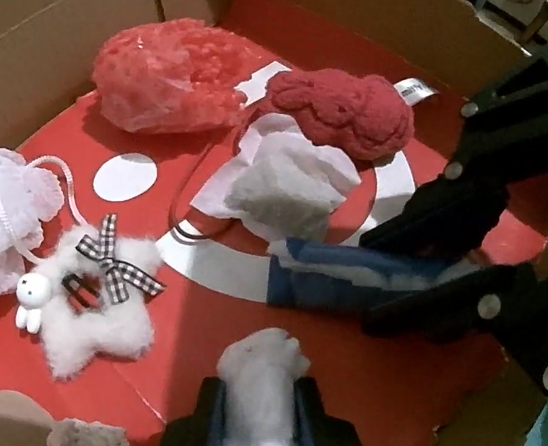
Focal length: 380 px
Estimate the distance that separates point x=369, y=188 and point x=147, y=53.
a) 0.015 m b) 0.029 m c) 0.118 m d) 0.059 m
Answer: c
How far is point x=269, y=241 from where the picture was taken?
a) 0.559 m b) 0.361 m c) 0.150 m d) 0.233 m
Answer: c
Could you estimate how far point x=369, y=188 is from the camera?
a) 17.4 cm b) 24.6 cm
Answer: a
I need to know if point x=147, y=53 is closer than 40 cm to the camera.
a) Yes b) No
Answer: a
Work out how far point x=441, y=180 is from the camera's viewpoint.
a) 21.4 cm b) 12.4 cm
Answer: b
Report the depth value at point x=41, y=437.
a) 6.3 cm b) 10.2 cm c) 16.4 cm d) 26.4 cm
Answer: b
